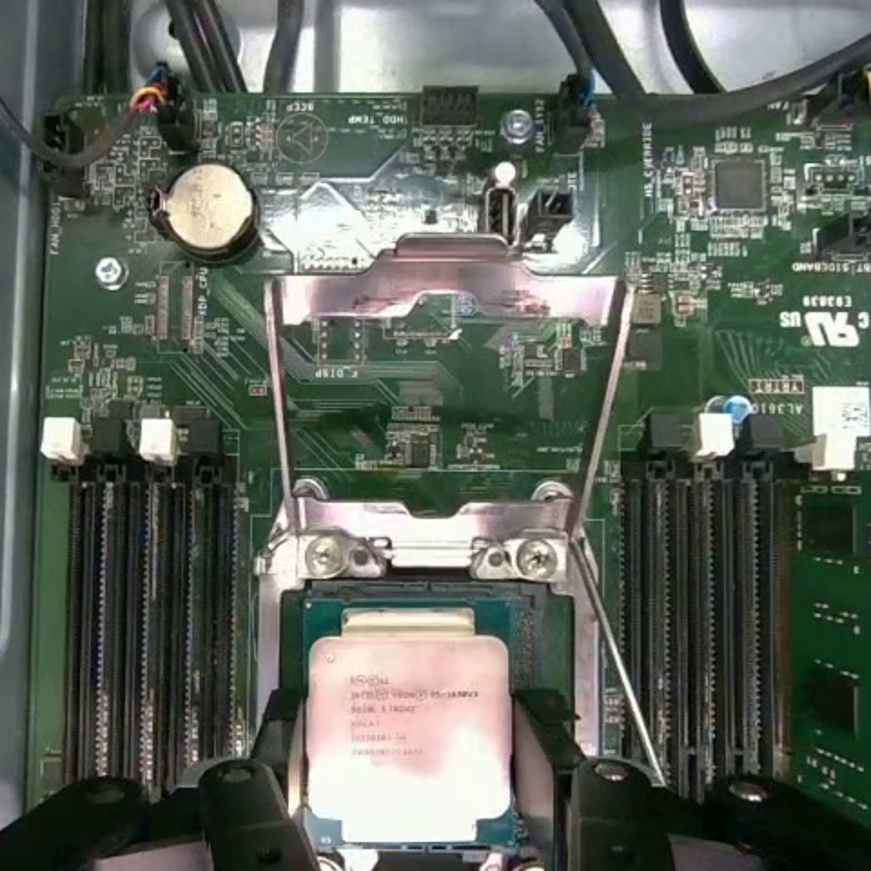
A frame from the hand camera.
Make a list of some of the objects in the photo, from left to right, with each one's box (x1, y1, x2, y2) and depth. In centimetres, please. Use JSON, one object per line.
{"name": "black RAM slot", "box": [64, 479, 100, 784], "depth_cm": 16.2}
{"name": "black cable", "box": [82, 0, 103, 93], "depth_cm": 18.5}
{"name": "black RAM slot", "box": [96, 481, 127, 775], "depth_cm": 16.2}
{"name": "black cable", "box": [103, 0, 131, 94], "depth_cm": 18.7}
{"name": "black RAM slot", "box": [113, 481, 149, 780], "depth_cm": 16.0}
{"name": "black cable", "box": [165, 0, 220, 93], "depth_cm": 18.1}
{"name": "black cable", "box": [189, 0, 247, 93], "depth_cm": 18.1}
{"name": "black RAM slot", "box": [192, 465, 238, 758], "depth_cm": 16.2}
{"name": "metal CPU socket bracket", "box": [256, 234, 644, 755], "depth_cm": 15.8}
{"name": "black cable", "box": [263, 0, 305, 93], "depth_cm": 18.5}
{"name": "black cable", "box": [659, 0, 724, 94], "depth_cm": 17.3}
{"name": "black RAM slot", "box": [668, 479, 697, 797], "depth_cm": 15.9}
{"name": "black RAM slot", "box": [686, 468, 715, 800], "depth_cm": 15.8}
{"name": "black RAM slot", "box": [713, 475, 746, 777], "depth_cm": 15.7}
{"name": "black RAM slot", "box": [731, 475, 766, 771], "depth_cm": 15.7}

